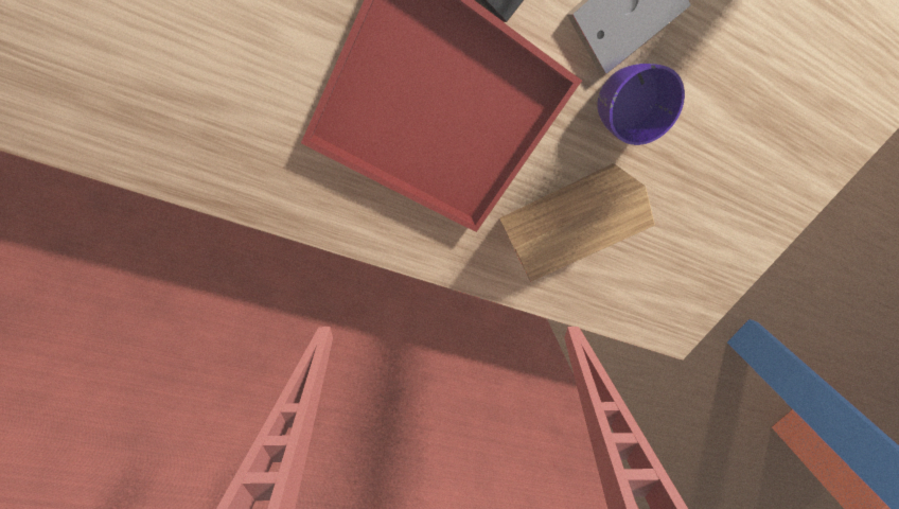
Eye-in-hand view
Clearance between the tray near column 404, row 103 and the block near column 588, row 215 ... 2.2 centimetres
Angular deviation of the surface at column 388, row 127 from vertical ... 90°
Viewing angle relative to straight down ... 31°
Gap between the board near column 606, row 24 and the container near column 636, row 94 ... 0.6 centimetres
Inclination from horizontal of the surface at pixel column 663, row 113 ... 83°
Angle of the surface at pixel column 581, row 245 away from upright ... 90°
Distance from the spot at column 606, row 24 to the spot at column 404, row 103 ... 18.0 centimetres
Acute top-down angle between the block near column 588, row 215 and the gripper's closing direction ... 27°
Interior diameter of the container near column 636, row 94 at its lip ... 6.2 centimetres
